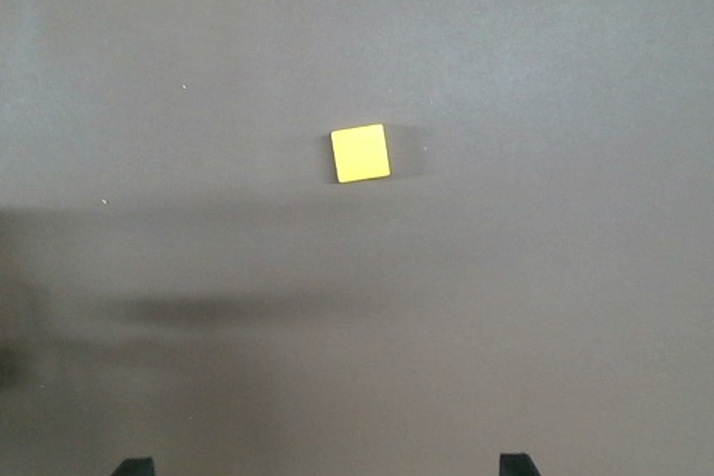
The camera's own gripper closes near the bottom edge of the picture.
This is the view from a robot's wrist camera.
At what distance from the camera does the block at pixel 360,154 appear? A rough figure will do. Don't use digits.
fifty-six centimetres
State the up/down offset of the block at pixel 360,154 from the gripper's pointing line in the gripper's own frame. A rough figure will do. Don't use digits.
eleven centimetres up
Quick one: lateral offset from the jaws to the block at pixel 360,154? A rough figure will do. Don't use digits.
one centimetre to the right
